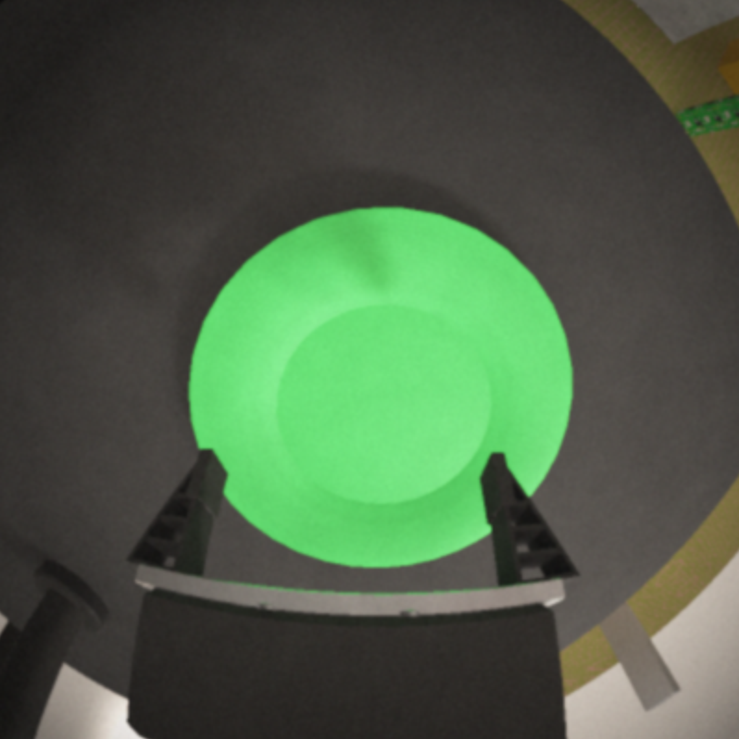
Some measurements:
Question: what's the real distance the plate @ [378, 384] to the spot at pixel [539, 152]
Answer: Approximately 13.3 cm.

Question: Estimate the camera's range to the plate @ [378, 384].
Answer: Approximately 15.1 cm.

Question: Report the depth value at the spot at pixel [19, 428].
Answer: Approximately 15.5 cm.

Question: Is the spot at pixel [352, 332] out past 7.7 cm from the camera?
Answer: Yes.

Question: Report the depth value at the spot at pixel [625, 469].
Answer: Approximately 17.6 cm.

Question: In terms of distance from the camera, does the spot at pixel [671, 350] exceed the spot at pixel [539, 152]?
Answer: Yes.

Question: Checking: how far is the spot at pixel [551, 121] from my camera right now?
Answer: Approximately 12.0 cm.

